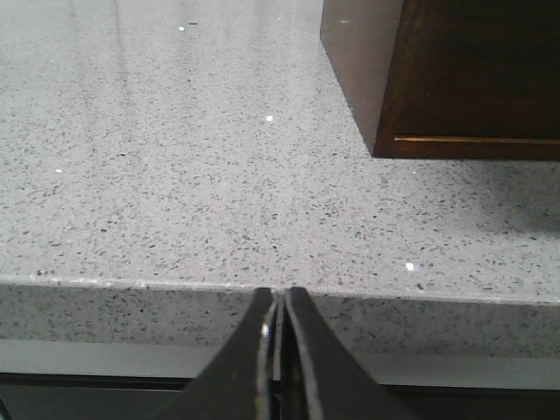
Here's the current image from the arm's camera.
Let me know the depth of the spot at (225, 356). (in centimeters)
7.5
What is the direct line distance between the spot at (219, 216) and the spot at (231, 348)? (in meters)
0.148
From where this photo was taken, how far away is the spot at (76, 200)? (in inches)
9.0
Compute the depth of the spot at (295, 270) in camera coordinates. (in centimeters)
19.5
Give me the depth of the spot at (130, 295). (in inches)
7.4
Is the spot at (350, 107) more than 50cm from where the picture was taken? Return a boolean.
false
